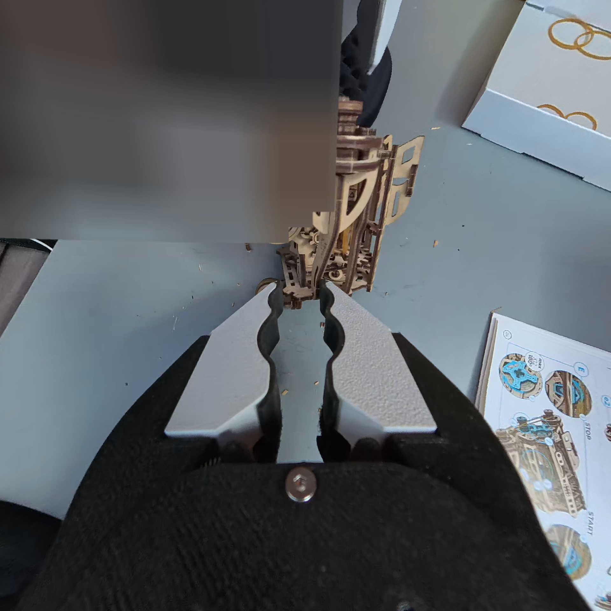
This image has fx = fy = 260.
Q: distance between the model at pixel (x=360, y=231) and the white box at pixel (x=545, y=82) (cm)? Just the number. 28.7
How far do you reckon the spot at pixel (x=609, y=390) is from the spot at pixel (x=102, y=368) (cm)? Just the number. 34.8
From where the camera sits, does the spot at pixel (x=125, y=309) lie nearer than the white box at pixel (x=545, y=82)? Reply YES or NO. YES
